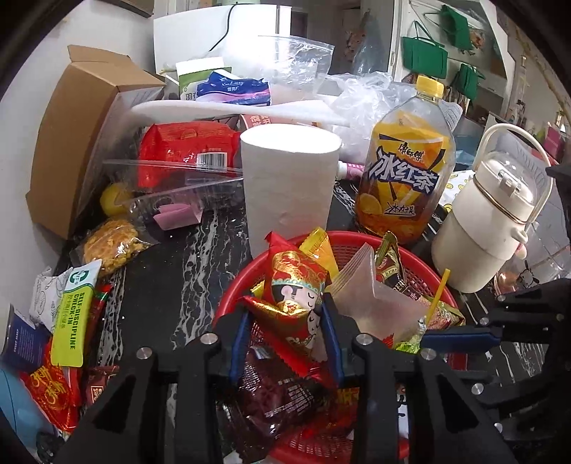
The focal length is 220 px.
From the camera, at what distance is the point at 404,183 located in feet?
0.644

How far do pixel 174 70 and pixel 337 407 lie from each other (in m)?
0.636

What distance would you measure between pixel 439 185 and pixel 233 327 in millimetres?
221

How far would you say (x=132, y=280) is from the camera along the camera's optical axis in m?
0.200

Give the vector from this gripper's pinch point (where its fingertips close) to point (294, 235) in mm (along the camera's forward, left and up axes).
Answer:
(46, -8, 40)

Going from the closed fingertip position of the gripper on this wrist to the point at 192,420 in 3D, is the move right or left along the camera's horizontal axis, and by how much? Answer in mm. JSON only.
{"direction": "left", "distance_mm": 24}

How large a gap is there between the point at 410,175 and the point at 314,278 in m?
0.157

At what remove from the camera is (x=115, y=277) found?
200mm

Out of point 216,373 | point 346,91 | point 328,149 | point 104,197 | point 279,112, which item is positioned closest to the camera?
point 216,373

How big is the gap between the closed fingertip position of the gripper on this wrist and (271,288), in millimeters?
27

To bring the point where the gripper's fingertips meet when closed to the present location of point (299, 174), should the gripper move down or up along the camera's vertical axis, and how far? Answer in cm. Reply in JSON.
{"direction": "up", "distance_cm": 7.9}

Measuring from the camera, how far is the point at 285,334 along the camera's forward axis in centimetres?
9.8

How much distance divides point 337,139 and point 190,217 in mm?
188

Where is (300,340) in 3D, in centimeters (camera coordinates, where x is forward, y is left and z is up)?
(9.9, -0.8, -4.8)

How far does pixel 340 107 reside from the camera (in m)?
0.317

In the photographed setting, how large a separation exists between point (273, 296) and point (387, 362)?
60 mm

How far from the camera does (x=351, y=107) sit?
0.302 m

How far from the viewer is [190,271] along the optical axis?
0.708 feet

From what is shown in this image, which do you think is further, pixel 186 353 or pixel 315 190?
pixel 315 190

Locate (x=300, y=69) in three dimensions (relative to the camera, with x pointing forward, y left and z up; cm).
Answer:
(37.7, -3.5, 38.6)

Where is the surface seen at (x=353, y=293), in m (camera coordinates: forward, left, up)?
(0.122, -0.041, -0.030)

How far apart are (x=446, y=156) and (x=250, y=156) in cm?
18.1

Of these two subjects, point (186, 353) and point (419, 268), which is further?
point (419, 268)

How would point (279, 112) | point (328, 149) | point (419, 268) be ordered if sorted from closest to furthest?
1. point (328, 149)
2. point (419, 268)
3. point (279, 112)

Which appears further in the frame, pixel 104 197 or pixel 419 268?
pixel 104 197

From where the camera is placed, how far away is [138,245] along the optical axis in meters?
0.223

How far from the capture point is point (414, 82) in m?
1.217
